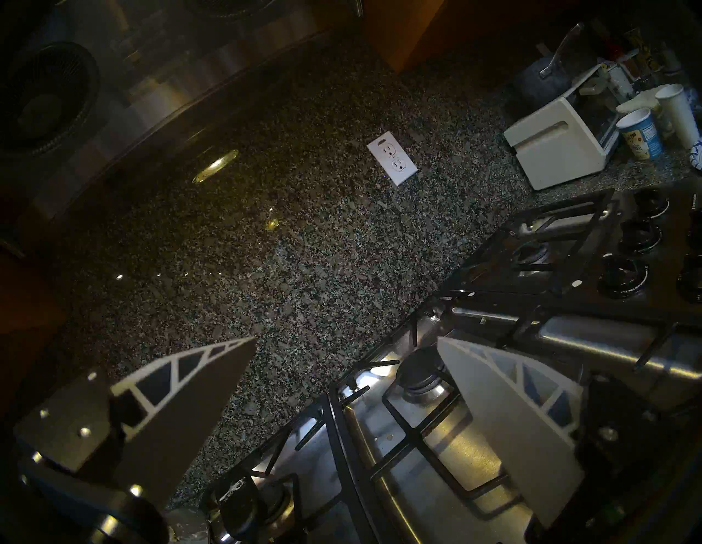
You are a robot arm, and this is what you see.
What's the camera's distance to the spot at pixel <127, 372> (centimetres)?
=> 45.9 cm
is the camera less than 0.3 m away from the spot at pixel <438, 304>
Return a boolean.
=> false
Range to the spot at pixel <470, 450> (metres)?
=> 0.235 m
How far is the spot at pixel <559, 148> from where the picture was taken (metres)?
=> 0.528 m
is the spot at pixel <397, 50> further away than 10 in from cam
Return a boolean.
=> true
